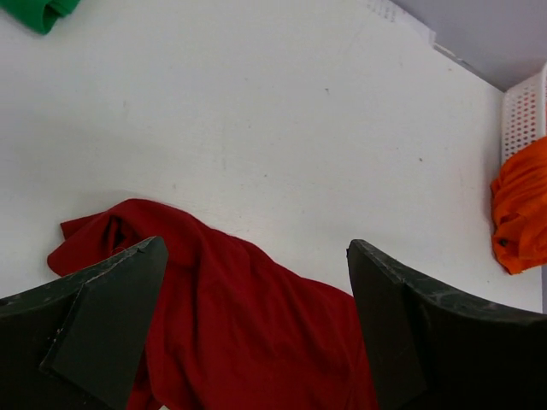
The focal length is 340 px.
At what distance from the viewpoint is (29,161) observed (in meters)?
0.302

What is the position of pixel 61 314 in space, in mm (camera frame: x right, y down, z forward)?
(-48, 25, 77)

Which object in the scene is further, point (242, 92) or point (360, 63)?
point (360, 63)

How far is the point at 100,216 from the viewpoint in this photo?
0.971ft

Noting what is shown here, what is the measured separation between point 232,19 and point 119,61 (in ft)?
0.501

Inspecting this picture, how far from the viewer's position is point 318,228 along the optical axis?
44.2 cm

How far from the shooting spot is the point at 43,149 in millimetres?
308

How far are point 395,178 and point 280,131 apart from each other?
20.8 centimetres

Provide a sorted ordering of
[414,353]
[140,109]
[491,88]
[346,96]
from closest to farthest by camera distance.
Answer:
[414,353] < [140,109] < [346,96] < [491,88]

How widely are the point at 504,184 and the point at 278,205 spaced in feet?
1.521

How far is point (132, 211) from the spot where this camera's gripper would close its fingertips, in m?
0.202

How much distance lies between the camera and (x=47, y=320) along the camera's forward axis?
7.3 cm

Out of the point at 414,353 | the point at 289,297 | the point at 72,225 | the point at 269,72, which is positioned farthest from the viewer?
the point at 269,72

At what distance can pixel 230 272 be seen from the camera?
0.341 meters

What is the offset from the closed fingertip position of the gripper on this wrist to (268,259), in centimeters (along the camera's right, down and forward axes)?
(0.7, 4.2, 23.9)

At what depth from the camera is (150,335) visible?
0.296 metres

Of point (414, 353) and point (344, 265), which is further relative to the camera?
point (344, 265)

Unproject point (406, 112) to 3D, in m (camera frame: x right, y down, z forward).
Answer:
(0.228, -0.157, 0.546)

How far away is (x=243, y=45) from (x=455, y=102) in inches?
16.67

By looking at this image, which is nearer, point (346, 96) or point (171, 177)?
point (171, 177)

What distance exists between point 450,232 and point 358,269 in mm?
517

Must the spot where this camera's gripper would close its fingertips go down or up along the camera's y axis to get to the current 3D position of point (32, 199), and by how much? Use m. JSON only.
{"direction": "up", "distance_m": 0.025}

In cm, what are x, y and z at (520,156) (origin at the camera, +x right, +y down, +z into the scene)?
(45.0, -9.2, 59.0)

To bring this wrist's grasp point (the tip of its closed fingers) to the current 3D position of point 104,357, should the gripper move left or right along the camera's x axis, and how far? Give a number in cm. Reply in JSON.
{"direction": "left", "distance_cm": 4.2}

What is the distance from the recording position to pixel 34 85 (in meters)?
0.310

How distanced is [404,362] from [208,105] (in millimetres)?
355

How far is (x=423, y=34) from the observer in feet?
1.972
